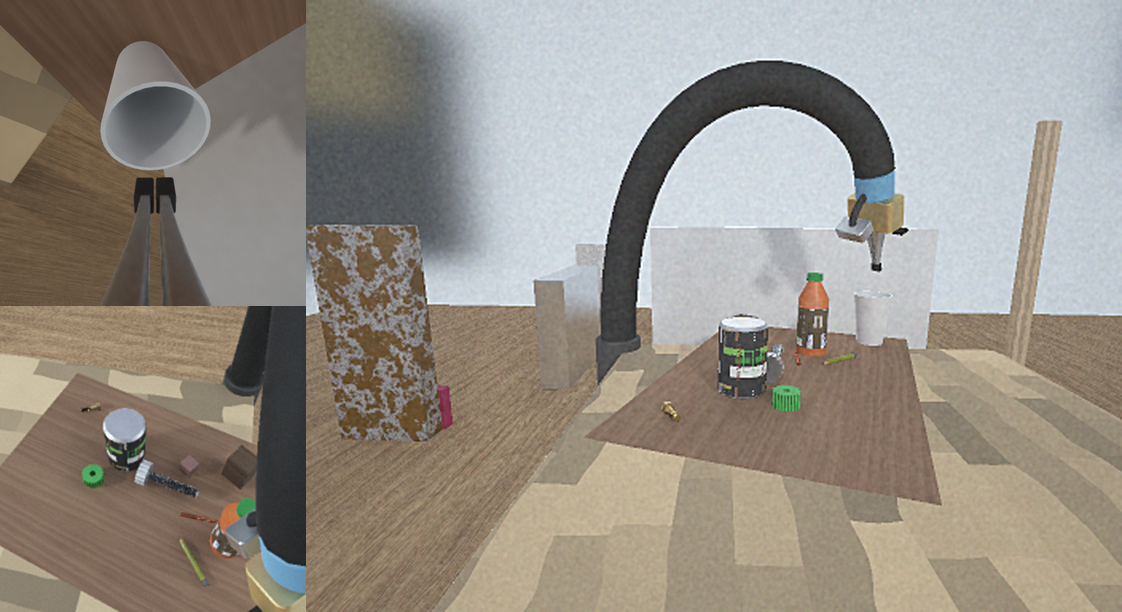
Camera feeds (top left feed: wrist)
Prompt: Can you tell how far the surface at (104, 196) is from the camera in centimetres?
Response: 180.0 centimetres

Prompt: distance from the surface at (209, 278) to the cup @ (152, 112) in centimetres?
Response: 35.0 centimetres

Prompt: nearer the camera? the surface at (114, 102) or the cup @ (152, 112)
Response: The surface at (114, 102)

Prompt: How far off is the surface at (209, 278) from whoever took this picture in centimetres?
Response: 43.1 centimetres

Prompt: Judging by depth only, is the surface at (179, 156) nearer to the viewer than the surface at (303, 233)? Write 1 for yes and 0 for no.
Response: 1

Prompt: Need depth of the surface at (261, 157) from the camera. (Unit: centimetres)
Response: 45.7 centimetres

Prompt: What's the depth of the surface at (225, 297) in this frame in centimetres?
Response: 39.5 centimetres

